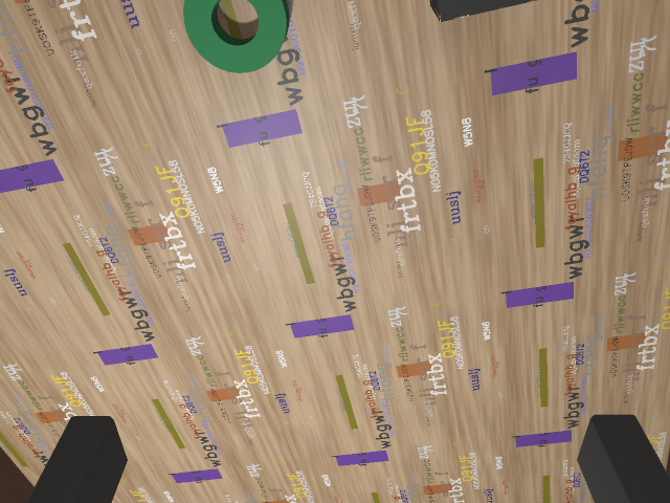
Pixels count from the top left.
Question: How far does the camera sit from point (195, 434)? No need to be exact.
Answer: 65cm

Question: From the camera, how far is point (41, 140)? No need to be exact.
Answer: 45cm

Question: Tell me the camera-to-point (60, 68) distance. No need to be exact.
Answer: 42cm

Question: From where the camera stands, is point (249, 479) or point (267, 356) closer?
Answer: point (267, 356)

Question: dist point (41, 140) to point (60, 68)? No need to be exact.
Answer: 7cm

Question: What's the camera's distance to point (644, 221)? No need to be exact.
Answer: 47cm

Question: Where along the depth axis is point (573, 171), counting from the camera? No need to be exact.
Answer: 45cm

